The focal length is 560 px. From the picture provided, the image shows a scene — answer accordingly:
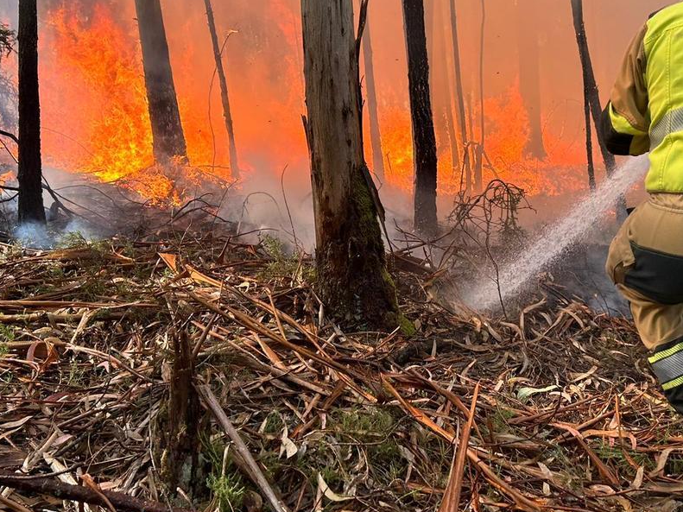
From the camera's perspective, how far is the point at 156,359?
2626 mm

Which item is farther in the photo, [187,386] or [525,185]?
[525,185]

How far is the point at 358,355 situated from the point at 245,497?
119 cm

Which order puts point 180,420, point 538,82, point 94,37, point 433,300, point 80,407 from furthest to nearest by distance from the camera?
point 538,82, point 94,37, point 433,300, point 80,407, point 180,420

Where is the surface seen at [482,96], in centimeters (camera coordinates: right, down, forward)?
(412, -467, 1577)

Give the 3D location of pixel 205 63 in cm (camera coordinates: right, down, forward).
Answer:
(-275, -396, 1148)

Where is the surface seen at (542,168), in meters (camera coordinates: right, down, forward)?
(4.93, -2.13, 13.20)

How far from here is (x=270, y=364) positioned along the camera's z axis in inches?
110

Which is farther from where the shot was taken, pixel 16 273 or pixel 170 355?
pixel 16 273

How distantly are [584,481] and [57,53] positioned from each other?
10681 mm

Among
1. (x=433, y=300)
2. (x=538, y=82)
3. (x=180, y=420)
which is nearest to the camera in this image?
(x=180, y=420)

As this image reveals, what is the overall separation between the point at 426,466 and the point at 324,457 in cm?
39

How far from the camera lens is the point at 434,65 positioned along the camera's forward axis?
17112mm

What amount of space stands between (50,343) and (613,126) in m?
2.79

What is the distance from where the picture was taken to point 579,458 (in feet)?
7.73

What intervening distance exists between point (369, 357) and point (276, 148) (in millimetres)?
8275

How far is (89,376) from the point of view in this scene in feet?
9.07

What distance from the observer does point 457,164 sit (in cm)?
1459

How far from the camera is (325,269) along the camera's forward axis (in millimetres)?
3412

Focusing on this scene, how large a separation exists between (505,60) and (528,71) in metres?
1.22

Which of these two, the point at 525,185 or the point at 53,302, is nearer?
the point at 53,302

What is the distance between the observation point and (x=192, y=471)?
203 centimetres

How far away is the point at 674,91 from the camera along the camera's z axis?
5.90 ft
